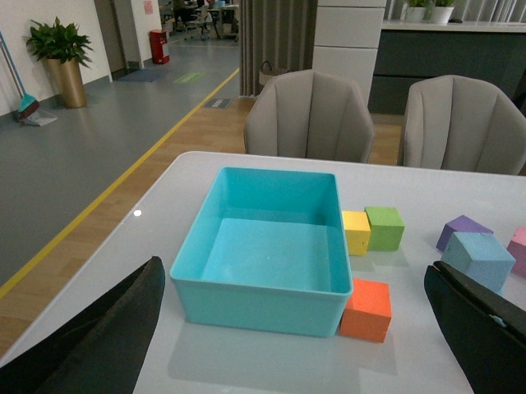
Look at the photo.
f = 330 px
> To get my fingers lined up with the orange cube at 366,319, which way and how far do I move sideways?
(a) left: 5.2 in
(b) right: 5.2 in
(b) right: 5.2 in
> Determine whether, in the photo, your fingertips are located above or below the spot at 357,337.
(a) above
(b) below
(a) above
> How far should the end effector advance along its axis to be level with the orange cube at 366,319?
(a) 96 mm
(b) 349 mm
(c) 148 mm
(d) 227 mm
(d) 227 mm
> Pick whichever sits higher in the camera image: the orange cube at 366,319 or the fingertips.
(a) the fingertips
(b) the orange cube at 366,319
(a) the fingertips
